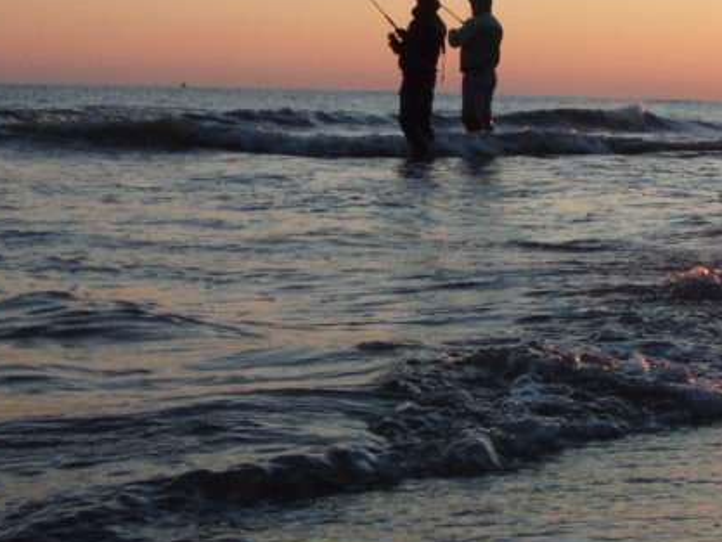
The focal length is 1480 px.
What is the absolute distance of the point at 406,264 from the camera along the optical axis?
835cm

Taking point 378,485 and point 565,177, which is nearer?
point 378,485

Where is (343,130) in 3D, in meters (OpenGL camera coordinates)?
(-0.29, 2.46, -25.99)

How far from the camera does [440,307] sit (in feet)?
22.2

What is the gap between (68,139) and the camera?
68.6 feet

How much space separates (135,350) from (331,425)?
1.48m

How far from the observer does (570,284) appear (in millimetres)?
7540

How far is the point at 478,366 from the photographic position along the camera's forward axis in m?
5.14

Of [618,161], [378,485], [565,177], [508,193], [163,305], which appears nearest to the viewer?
[378,485]

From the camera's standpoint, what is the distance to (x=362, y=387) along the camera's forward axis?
4928 millimetres

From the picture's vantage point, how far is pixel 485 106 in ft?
70.8

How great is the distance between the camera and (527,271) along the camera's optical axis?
8110 millimetres

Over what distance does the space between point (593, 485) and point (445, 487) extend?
394 millimetres

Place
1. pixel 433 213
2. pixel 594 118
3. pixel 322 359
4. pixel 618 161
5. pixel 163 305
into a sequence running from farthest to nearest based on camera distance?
pixel 594 118 > pixel 618 161 > pixel 433 213 > pixel 163 305 > pixel 322 359

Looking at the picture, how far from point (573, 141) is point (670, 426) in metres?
19.4

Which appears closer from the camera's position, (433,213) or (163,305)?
(163,305)

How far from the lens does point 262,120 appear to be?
26897mm

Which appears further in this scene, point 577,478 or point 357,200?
point 357,200

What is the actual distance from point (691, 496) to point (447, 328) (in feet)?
8.15

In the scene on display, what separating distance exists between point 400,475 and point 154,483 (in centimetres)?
67

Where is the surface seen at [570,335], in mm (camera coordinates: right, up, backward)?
(849, -259, -5926)

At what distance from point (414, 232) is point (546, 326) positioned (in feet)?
12.9

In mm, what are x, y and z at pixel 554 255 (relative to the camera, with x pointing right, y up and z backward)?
(1175, 94, -8875)
